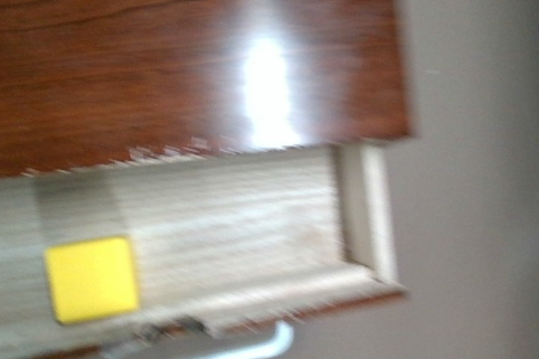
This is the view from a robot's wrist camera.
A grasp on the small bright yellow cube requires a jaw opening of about 5.6 cm.
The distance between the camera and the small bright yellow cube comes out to 30.1 cm.
